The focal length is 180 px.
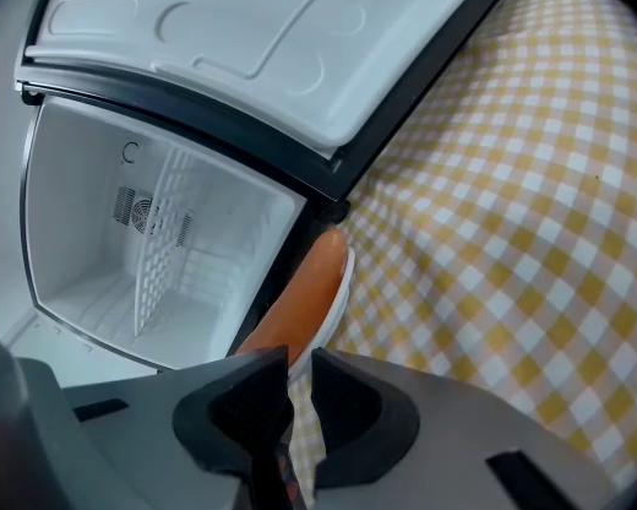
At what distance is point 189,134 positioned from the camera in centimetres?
14.5

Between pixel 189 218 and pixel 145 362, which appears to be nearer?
pixel 145 362

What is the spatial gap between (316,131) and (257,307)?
22.9 centimetres

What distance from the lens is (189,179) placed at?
271 millimetres

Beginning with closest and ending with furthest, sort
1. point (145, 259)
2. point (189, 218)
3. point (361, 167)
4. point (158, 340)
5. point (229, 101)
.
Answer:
point (229, 101), point (361, 167), point (145, 259), point (158, 340), point (189, 218)

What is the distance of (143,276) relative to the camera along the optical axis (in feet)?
0.74

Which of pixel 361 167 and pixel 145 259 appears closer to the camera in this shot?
pixel 361 167

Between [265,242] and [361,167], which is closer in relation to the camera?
[361,167]

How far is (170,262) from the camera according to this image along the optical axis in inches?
14.59

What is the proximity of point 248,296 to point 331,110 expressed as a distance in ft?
0.82

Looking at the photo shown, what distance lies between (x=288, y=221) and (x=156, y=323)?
0.37 meters

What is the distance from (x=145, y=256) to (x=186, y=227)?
16.1cm

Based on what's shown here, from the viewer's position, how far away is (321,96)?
123mm

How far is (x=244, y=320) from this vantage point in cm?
25.6

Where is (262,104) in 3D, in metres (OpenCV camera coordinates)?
(-0.040, -0.114, 0.114)

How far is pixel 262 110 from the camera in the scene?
0.12m

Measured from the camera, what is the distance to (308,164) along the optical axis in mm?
152

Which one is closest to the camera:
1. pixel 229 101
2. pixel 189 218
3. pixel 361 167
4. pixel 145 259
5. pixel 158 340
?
pixel 229 101

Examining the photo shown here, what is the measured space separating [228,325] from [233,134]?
0.32 m

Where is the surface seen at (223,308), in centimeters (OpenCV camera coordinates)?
(-25.5, 14.5, 45.1)

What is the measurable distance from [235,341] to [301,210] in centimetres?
23.2

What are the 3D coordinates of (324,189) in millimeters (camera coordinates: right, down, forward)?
(6, -61, 168)

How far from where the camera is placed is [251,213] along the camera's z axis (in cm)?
39.2
